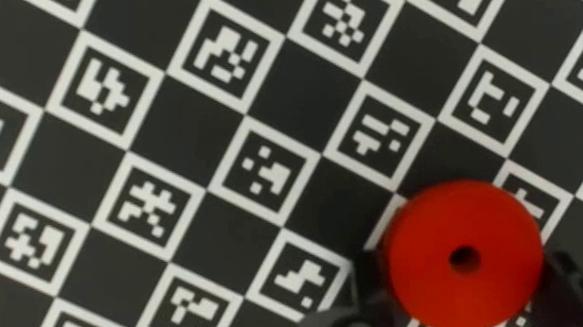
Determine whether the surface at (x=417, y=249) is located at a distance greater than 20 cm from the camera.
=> No
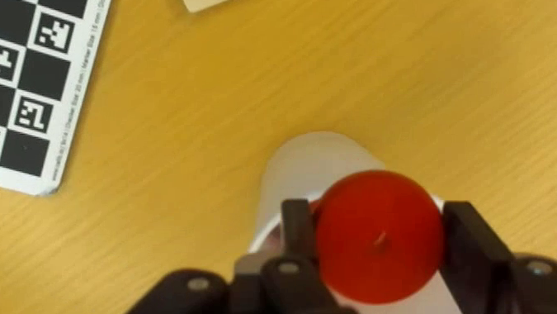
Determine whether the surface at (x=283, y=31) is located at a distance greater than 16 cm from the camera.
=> Yes
